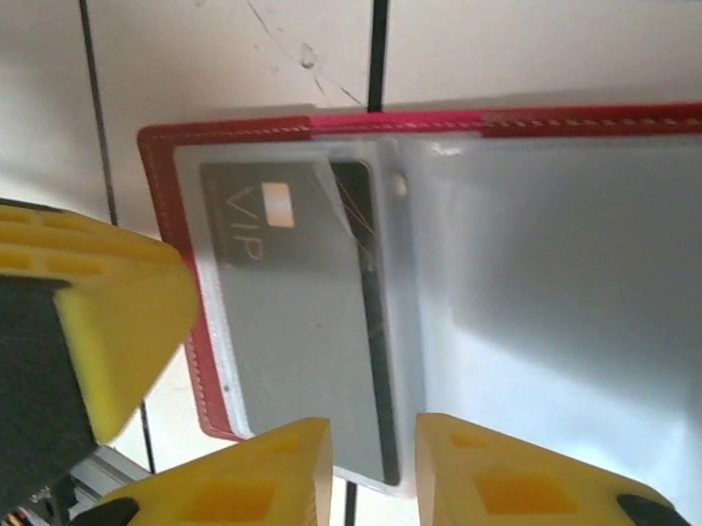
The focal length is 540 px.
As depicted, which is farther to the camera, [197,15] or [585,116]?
[197,15]

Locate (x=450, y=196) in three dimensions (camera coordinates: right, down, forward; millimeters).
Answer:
(21, -14, 113)

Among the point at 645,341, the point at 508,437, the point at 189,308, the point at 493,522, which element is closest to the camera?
the point at 493,522

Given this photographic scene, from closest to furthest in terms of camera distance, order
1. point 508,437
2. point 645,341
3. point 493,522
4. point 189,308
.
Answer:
point 493,522 < point 508,437 < point 645,341 < point 189,308

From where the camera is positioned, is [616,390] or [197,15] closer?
[616,390]

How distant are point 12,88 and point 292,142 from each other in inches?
5.03

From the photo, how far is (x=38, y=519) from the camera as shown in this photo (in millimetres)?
323

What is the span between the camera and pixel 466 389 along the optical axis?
0.412 feet

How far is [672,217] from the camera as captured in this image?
0.09 metres

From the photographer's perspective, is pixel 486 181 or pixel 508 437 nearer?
pixel 508 437

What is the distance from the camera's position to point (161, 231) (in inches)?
6.49

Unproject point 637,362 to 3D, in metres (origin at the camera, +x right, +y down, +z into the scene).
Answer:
(0.055, 0.019, 0.101)

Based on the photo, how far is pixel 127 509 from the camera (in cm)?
6.4

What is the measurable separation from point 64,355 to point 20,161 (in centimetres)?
14.0

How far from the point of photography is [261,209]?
136mm

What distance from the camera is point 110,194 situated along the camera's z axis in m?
0.18

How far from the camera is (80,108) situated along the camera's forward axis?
6.80 inches

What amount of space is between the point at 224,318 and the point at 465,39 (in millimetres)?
102

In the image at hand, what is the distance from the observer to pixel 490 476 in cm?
7.0

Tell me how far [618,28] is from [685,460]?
83 mm

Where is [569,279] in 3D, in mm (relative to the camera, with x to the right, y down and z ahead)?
(42, 3, 103)

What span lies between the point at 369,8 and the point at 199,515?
0.10 meters

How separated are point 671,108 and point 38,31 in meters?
0.18
